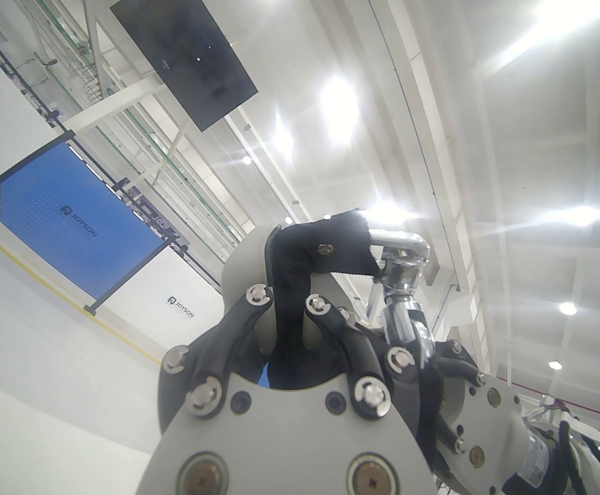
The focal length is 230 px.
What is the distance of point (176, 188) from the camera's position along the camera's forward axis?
26.593 feet

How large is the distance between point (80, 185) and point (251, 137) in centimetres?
354.1

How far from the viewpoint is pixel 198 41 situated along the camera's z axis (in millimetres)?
2519

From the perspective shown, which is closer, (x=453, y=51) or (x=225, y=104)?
(x=225, y=104)

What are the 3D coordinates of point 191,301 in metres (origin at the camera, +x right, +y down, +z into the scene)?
(-1.305, 0.699, 2.885)

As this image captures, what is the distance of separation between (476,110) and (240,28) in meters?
5.716

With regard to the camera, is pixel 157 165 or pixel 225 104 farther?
pixel 157 165

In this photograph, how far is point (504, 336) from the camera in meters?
8.066

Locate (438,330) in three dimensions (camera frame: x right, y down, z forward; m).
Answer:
(4.481, 2.543, 6.663)

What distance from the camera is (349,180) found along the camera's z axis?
658.2cm

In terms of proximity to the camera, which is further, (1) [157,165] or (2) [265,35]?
(1) [157,165]

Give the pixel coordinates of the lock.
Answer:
(400, 262)

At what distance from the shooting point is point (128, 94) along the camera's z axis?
8.599 feet

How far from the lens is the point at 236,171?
6.833 meters

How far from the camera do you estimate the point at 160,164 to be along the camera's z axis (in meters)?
7.701

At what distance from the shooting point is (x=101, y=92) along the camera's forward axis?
5.994m

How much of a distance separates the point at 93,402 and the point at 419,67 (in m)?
6.544

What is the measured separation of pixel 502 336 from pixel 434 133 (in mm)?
8479
